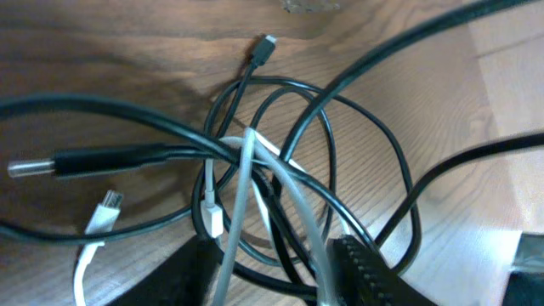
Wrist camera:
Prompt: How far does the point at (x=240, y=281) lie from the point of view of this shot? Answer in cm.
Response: 16.3 centimetres

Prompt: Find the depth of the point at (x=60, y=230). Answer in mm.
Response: 115 millimetres

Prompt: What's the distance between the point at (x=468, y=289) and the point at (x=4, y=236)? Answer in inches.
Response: 19.4 inches

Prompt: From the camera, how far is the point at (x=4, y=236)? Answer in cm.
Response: 10.4 centimetres

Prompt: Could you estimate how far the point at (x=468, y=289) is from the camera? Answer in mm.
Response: 381 millimetres

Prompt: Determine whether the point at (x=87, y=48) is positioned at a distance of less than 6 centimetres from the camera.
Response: no

